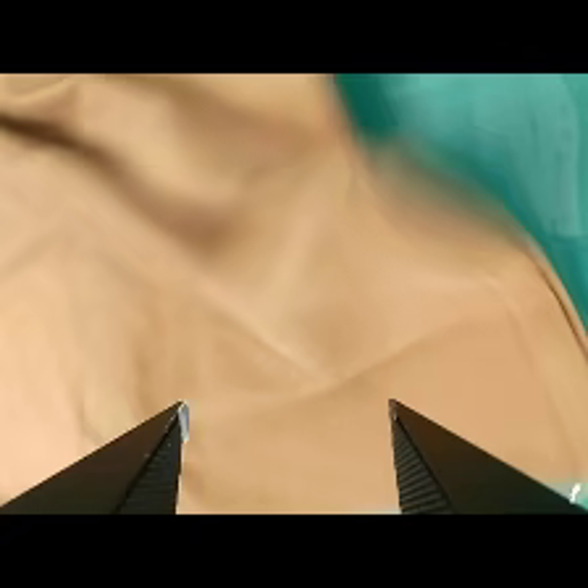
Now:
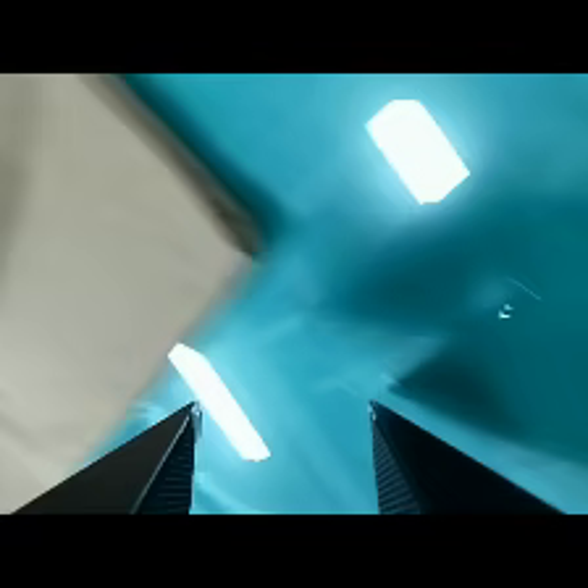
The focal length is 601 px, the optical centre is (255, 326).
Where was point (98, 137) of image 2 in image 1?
[543, 344]
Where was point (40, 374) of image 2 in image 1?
[318, 449]
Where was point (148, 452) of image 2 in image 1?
on the gripper
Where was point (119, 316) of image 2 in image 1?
hidden
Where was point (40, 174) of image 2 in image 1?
[462, 338]
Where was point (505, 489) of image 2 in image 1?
on the gripper
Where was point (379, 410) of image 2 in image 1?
on the gripper
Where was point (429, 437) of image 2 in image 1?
on the gripper
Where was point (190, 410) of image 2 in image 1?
on the gripper
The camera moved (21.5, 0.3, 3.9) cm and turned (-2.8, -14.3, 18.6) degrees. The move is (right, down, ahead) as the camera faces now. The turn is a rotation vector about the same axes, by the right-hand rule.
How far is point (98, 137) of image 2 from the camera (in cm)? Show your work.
Match in image 1: (543, 344)
Lens distortion: small
Without the rotation = (543, 344) rotated by (2.8, 14.3, -18.6) degrees = (740, 179)
Parallax in x = 740 - 98 = 642 px
Pixels from centre = 740 - 255 = 485 px
Depth = (focal length * move right - pixels from centre * move ahead) / parallax = (601 * 21.5 - 485 * 3.9) / 642 = (12921.5 - 1891.5) / 642 = 11030 / 642 = 17.2 cm
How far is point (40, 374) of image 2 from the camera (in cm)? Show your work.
Match in image 1: (318, 449)
Lens distortion: small
Without the rotation = (318, 449) rotated by (2.8, 14.3, -18.6) degrees = (508, 373)
Parallax in x = 508 - 40 = 468 px
Pixels from centre = 508 - 255 = 253 px
Depth = (focal length * move right - pixels from centre * move ahead) / parallax = (601 * 21.5 - 253 * 3.9) / 468 = (12921.5 - 986.7) / 468 = 11934.8 / 468 = 25.5 cm
